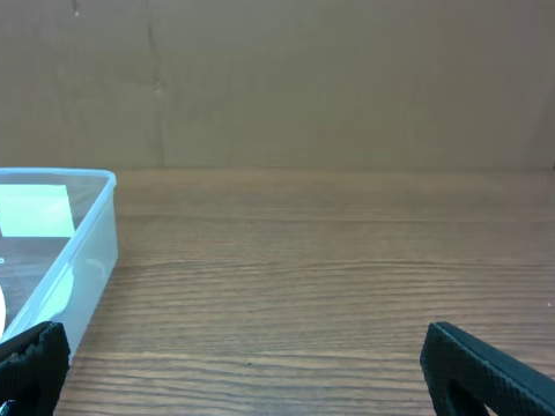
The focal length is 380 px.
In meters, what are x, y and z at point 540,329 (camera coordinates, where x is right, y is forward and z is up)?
(0.229, 0.352, -0.107)

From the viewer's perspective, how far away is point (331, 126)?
608 mm

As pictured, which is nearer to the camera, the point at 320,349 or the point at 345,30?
the point at 320,349

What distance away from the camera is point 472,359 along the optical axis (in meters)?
0.079

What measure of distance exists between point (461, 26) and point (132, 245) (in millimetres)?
539

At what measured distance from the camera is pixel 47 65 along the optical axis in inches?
20.35

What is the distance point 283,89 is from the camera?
0.571m

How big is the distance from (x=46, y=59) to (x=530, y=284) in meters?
0.671

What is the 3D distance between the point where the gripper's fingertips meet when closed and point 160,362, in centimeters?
23.0

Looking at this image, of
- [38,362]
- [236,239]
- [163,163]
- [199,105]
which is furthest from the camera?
[163,163]

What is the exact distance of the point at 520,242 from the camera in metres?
0.477

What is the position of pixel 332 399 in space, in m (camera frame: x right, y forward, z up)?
(0.039, 0.277, -0.139)

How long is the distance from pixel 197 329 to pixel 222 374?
0.051m

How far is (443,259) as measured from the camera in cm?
43.6

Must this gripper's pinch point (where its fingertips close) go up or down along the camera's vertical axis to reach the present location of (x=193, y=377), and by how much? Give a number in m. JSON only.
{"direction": "down", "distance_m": 0.095}

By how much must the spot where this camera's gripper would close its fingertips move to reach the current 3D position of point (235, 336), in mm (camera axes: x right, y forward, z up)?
(-27, 224, -76)

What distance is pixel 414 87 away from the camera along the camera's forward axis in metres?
0.590

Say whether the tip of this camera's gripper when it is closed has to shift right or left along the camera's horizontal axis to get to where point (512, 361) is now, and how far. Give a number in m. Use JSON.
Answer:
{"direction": "right", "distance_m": 0.054}

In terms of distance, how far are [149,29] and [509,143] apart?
59.3cm

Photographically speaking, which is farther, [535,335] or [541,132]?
[541,132]

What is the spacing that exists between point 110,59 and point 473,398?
58.5 centimetres

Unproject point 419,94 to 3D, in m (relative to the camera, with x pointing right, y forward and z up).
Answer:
(0.214, 0.595, 0.174)

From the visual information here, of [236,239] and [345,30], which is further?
[345,30]

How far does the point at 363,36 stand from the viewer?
54.6 centimetres

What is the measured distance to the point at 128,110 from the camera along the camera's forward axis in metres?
0.563

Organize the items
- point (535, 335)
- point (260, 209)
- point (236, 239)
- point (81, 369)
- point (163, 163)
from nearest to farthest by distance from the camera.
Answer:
point (81, 369) → point (535, 335) → point (236, 239) → point (260, 209) → point (163, 163)

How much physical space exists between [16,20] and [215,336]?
513 millimetres
